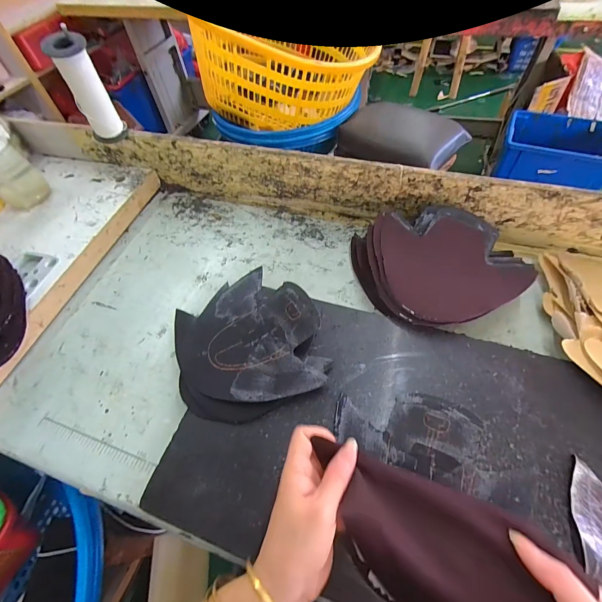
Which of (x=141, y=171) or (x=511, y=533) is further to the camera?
(x=141, y=171)

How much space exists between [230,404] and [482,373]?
0.303 m

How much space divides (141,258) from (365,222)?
0.413m

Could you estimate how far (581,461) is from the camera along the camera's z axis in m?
0.313

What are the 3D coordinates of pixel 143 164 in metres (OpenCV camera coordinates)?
(-0.321, -0.278, 0.636)

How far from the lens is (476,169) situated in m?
1.869

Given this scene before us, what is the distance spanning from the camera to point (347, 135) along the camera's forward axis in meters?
1.007

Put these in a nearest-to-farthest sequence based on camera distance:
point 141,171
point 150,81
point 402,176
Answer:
1. point 402,176
2. point 141,171
3. point 150,81

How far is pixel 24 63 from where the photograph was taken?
1427 millimetres

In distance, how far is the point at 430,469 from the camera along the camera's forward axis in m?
0.319

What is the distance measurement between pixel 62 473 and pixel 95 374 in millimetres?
124

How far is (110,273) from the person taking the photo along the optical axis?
545 millimetres

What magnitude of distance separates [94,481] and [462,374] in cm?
45.1

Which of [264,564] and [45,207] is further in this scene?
[45,207]

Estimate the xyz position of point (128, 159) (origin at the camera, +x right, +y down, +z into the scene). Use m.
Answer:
(-0.353, -0.288, 0.638)

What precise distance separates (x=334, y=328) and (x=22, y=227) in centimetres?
59.0

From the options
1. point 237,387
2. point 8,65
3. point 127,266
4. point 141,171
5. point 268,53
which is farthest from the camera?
point 8,65

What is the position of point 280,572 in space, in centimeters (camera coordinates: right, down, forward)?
(-1.4, 19.1, 22.0)

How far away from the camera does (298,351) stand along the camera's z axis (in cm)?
39.1

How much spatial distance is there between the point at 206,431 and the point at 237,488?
7.1 cm

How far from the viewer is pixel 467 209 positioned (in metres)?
0.492

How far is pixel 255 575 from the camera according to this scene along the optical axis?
229mm
